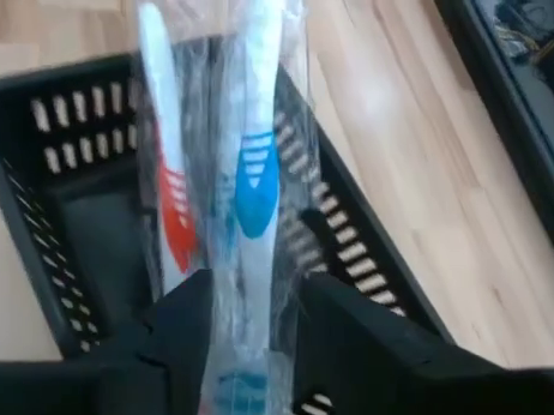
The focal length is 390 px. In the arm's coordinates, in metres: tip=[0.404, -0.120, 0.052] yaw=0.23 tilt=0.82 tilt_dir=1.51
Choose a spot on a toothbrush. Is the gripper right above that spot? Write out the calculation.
Toothbrush: at (176, 222)
Spot straight below the gripper: (267, 283)
Gap right in the picture ≈ -0.024 m
Gap up in the picture ≈ 0.021 m
Picture right, in the arm's axes = (cos(yaw), sin(yaw)) = (cos(0.23), sin(0.23)) = (0.974, 0.228)
Picture up, in the arm's axes = (-sin(yaw), cos(yaw)) = (-0.228, 0.974)
Move = gap right × picture right + gap up × picture up = -0.024 × (0.974, 0.228) + 0.021 × (-0.228, 0.974) = (-0.028, 0.015) m
Goal = tip + move = (0.404, -0.120) + (-0.028, 0.015) = (0.376, -0.105) m
Distance to move = √((-0.028)² + 0.015²) = 0.032 m
Lined up (within 0.02 m)? 0.032 ≥ 0.02, so no
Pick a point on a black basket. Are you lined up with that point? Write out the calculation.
Black basket: at (48, 118)
Spot straight below the gripper: (267, 283)
Gap right in the picture ≈ -0.070 m
Gap up in the picture ≈ 0.057 m
Picture right, in the arm's axes = (cos(yaw), sin(yaw)) = (cos(0.23), sin(0.23)) = (0.974, 0.228)
Picture up, in the arm's axes = (-sin(yaw), cos(yaw)) = (-0.228, 0.974)
Move = gap right × picture right + gap up × picture up = -0.070 × (0.974, 0.228) + 0.057 × (-0.228, 0.974) = (-0.081, 0.040) m
Goal = tip + move = (0.404, -0.120) + (-0.081, 0.040) = (0.323, -0.080) m
Distance to move = √((-0.081)² + 0.040²) = 0.090 m
Lined up (within 0.02 m)? 0.090 ≥ 0.02, so no
